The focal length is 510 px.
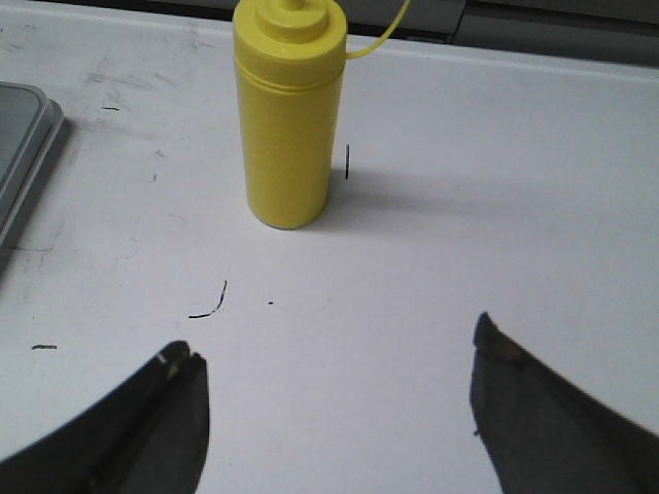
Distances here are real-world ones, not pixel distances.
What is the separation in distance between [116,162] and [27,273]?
0.360 ft

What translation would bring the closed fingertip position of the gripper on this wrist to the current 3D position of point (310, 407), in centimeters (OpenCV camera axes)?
(-1.3, 7.9, 21.0)

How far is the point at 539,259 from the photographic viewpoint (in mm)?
400

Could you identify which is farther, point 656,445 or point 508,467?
point 508,467

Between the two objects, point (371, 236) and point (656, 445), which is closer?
point (656, 445)

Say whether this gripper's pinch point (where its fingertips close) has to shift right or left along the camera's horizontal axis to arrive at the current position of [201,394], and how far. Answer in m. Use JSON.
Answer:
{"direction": "left", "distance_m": 0.030}

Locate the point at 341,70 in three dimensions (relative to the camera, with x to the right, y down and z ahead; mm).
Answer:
(8, -90, 278)

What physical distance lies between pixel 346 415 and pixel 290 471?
4.8 cm

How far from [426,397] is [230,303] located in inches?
5.86

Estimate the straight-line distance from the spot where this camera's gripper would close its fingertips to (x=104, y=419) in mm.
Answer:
53

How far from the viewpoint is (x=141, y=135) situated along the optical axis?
16.92 inches

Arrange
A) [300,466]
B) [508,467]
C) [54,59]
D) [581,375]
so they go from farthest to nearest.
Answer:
[54,59]
[581,375]
[300,466]
[508,467]

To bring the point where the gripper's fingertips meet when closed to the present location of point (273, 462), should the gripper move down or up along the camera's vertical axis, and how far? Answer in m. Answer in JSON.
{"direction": "down", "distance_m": 0.105}

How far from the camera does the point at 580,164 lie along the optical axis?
0.457 metres

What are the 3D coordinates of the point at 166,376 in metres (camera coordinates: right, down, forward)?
(-0.029, 0.026, 0.093)

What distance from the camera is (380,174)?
0.432 meters

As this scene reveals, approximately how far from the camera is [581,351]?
36.2 cm

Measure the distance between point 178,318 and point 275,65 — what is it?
7.37 inches

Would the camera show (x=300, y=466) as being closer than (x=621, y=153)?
Yes

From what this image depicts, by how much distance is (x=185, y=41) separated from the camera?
493mm

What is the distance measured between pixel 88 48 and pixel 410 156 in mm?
315

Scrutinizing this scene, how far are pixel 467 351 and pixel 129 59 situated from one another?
1.285 feet

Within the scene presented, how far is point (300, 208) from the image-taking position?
1.222 ft

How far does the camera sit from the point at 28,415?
0.310 m

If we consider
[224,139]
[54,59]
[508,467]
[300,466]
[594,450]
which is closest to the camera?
[594,450]

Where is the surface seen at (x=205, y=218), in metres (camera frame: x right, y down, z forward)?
(-0.094, -0.013, 0.393)

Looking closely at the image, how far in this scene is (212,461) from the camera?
0.306m
